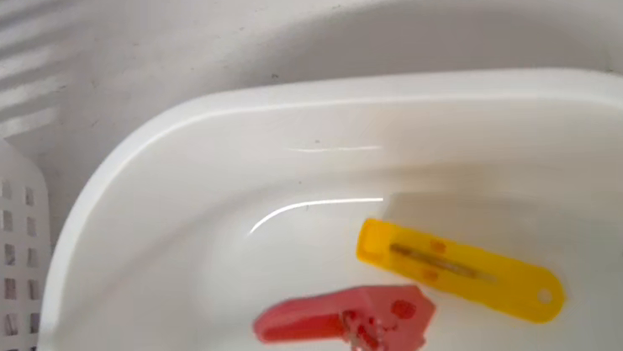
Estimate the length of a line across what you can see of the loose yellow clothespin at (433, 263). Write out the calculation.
Real span ≈ 5.9 cm
Edges: (358, 241), (564, 303)
Apparent span = sqrt((564 - 358)^2 + (303 - 241)^2) = 215 px
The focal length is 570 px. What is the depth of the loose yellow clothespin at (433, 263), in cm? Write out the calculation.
Depth = focal length * real span / apparent span = 570 * 5.9 / 215 = 15.6 cm
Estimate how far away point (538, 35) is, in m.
0.175
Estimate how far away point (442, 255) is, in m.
0.162
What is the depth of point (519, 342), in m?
0.159
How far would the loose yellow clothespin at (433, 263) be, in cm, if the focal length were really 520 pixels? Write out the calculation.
Depth = focal length * real span / apparent span = 520 * 5.9 / 215 = 14.3 cm
